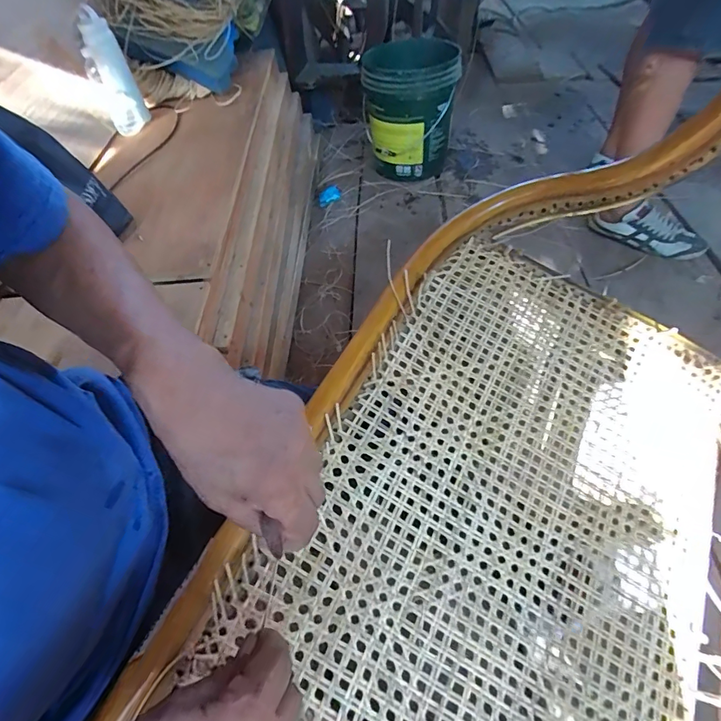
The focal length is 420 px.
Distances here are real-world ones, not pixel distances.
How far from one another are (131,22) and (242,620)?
1468 mm

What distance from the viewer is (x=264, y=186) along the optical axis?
101.0cm

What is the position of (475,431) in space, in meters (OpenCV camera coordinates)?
(0.113, 0.070, 0.417)

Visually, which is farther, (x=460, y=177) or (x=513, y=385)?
(x=460, y=177)

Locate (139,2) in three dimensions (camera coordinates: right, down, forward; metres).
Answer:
(-0.585, -0.949, 1.124)

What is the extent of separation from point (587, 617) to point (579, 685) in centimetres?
4.9

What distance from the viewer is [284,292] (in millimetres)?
973

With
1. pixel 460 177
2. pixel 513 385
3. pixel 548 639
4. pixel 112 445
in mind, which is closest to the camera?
pixel 112 445

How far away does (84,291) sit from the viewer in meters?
0.266

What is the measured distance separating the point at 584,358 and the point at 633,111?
0.872 m

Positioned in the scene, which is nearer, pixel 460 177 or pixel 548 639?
pixel 548 639

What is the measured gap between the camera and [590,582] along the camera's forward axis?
0.374 m

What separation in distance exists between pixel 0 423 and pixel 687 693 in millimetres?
541

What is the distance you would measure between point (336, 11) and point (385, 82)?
102.1 centimetres

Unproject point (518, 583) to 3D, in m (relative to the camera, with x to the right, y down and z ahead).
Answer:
(0.135, 0.190, 0.362)

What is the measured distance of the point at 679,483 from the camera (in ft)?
1.439

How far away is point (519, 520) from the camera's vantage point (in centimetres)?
38.7

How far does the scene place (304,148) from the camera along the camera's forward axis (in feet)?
4.578

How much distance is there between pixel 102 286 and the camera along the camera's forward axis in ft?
0.884

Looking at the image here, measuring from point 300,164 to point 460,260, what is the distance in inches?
39.97

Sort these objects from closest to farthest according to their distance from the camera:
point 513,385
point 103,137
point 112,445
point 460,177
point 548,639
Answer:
point 112,445
point 548,639
point 513,385
point 103,137
point 460,177

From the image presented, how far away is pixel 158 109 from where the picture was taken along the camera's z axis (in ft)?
3.829

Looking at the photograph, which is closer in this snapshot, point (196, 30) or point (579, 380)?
point (579, 380)
